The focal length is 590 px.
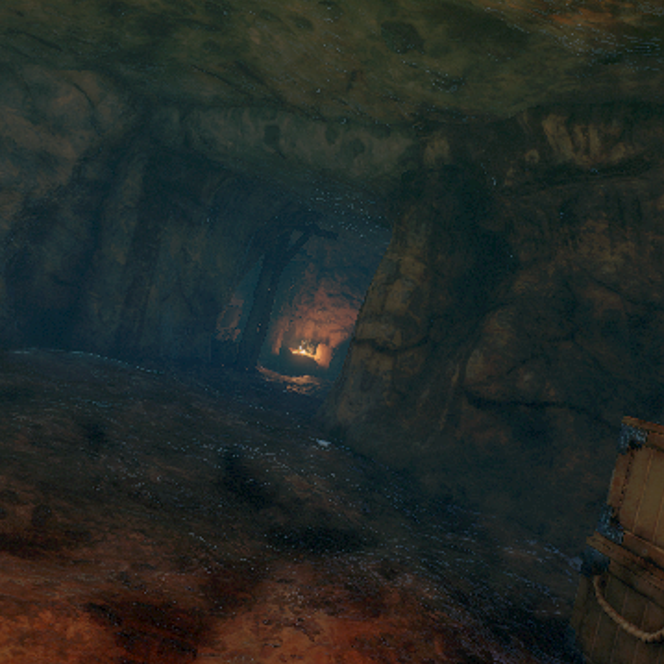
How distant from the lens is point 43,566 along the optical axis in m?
3.46

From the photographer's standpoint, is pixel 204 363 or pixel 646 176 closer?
pixel 646 176

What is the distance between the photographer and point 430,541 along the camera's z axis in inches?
238

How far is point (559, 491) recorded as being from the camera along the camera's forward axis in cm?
768

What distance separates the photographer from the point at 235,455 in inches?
277

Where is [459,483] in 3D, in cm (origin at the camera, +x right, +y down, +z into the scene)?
(173, 203, 824)

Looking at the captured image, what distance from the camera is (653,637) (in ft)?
12.2

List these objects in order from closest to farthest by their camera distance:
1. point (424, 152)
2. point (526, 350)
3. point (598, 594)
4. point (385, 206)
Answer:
point (598, 594) → point (526, 350) → point (424, 152) → point (385, 206)

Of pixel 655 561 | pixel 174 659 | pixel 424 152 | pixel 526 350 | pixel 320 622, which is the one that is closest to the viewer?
pixel 174 659

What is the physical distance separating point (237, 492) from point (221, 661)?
2.72m

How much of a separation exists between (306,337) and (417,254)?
11996 mm

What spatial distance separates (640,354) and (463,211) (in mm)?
3289

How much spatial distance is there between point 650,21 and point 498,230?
515cm

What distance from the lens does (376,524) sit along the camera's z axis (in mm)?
5998

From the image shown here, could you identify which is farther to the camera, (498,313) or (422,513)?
(498,313)

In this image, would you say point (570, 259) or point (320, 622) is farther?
point (570, 259)

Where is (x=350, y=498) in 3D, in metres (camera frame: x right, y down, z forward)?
(0.19, 1.76, 6.50)

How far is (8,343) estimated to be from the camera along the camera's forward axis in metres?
10.3

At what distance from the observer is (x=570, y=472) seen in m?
7.76

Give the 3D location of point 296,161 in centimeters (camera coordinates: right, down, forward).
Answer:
(-66, -320, 1083)

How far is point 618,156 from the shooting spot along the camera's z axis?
7019mm

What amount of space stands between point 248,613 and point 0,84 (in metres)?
10.3

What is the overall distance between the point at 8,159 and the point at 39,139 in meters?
0.76
